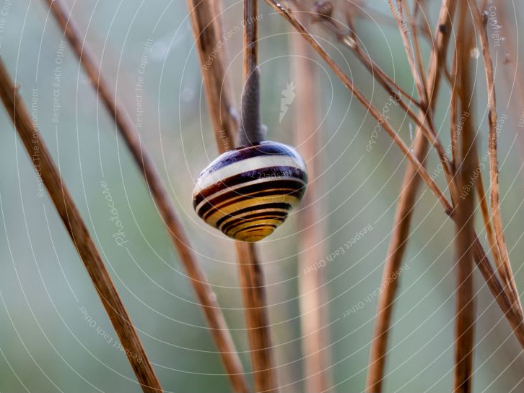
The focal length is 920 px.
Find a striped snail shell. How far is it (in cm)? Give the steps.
Position in the image: (250, 190)
Edge pixels: (200, 216), (304, 161)
Span in the image = sqrt((304 - 200)^2 + (216 - 161)^2) = 118 px
Actual span ≈ 2.1 cm
Distance from the camera = focal length * actual span / span in the image = 920 * 2.1 / 118 = 16.4 cm
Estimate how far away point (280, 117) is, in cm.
20.1
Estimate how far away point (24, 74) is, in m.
0.19
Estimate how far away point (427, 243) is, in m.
0.20
